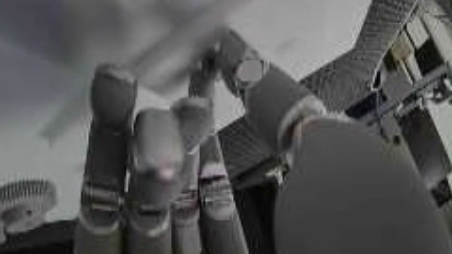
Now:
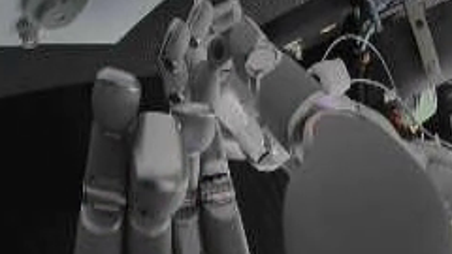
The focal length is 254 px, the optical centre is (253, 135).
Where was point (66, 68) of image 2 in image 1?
[40, 237]
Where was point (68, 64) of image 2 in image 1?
[42, 234]
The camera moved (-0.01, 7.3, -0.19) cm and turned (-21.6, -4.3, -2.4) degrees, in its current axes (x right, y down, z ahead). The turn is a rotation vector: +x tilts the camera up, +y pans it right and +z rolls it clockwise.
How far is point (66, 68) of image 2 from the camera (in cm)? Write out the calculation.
Match in image 1: (40, 237)
Lens distortion: too large to triangulate
Estimated depth ≈ 32.6 cm
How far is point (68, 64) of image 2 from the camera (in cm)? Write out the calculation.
Match in image 1: (42, 234)
Lens distortion: too large to triangulate
Estimated depth ≈ 32.0 cm
